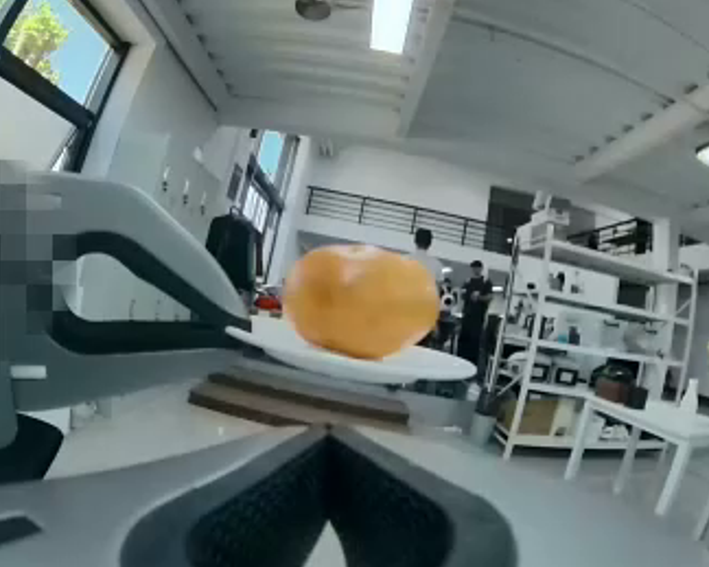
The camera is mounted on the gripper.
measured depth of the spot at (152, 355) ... 4.9 inches
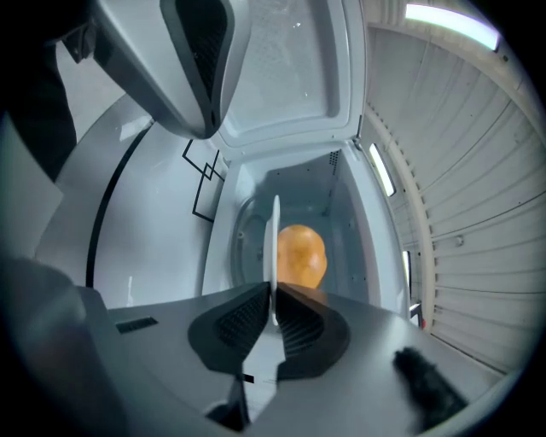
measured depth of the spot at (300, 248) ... 5.3 inches
